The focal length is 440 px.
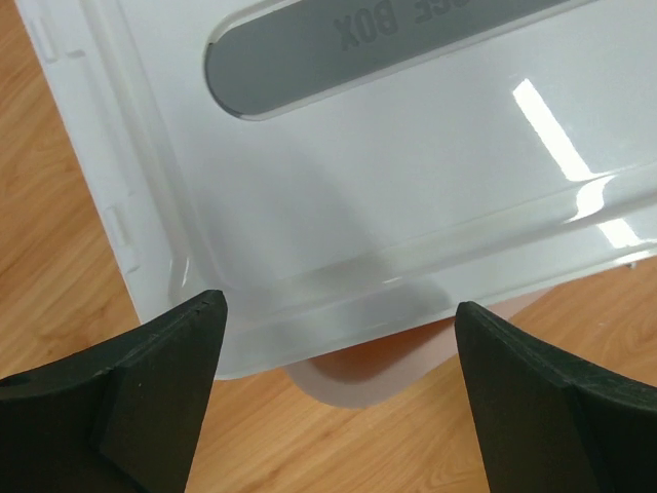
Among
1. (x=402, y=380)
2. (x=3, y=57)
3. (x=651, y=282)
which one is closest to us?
(x=402, y=380)

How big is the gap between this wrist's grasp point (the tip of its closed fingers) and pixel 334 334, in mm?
15

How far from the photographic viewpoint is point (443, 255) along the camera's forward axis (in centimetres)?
15.0

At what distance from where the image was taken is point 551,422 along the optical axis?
0.260ft

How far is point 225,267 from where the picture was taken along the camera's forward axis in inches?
6.45

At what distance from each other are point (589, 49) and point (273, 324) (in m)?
0.145

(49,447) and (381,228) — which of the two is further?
(381,228)

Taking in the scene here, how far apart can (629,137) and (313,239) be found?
115mm

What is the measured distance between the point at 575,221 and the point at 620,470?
0.361 ft

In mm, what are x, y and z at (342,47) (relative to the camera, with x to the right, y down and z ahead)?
(5, -67, 151)

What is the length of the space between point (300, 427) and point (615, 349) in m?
0.243

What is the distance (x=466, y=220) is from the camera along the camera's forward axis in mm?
149

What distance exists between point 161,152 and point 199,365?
0.262 ft

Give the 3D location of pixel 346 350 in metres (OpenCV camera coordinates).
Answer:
(0.008, 0.044, 0.187)

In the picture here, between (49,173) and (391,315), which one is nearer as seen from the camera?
(391,315)

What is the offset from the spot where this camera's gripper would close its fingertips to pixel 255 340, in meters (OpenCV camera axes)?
(-0.030, 0.014, 0.014)

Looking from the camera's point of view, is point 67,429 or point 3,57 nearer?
point 67,429

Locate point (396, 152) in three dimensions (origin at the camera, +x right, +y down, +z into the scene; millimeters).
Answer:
(24, -32, 152)

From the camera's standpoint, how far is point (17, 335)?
36.2cm

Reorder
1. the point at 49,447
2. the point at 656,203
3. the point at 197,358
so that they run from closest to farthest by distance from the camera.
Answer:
1. the point at 49,447
2. the point at 197,358
3. the point at 656,203

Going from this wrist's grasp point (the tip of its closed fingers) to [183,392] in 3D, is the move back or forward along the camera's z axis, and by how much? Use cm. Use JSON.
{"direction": "back", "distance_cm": 3.5}

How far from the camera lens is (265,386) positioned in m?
0.345

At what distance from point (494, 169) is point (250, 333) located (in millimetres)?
103

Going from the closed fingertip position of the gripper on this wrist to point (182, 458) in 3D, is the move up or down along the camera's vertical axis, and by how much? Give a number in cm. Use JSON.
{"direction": "down", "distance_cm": 3.5}

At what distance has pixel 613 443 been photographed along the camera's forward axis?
0.061 m

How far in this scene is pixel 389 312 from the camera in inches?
6.07

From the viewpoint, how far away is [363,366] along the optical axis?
0.186 metres
